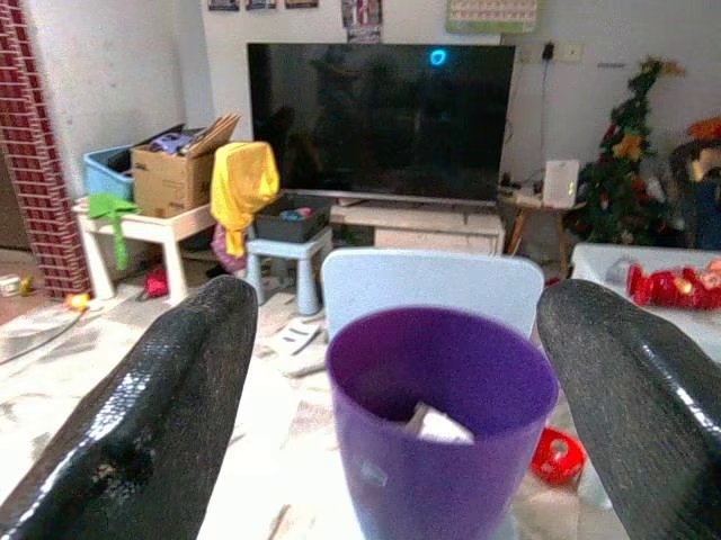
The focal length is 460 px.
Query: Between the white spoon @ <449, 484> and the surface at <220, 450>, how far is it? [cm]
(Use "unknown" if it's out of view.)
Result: unknown
